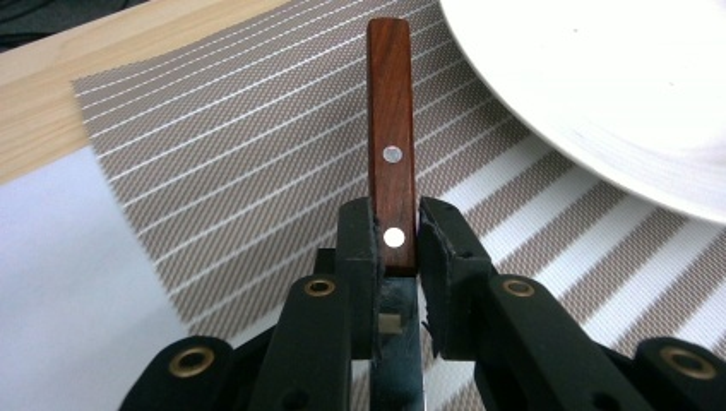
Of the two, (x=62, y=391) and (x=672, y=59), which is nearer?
(x=62, y=391)

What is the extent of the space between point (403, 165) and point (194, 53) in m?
0.142

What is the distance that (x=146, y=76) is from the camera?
0.573 feet

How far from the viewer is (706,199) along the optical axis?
0.117 meters

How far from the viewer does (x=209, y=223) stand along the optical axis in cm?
13.7

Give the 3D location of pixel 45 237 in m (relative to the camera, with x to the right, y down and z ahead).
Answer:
(-0.113, 0.011, 0.131)

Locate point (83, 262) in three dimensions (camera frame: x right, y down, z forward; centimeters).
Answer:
(-9.8, 2.0, 12.9)

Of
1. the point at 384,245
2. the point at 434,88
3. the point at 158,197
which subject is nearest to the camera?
the point at 384,245

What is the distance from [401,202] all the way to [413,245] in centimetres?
1.2

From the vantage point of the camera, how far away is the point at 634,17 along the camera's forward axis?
0.189m

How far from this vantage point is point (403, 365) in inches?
3.34

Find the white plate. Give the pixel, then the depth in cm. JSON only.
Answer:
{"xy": [600, 84], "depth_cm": 17.0}

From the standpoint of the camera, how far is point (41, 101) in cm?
17.3

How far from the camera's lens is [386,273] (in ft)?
0.303

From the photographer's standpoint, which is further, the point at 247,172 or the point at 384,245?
the point at 247,172

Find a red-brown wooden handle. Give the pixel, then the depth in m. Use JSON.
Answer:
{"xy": [391, 129], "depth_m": 0.103}

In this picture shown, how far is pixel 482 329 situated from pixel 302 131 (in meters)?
0.111

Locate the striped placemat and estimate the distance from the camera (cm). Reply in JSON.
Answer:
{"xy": [214, 154], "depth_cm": 14.8}

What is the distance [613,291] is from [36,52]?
28.7 centimetres

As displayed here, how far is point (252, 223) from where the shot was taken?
138 millimetres
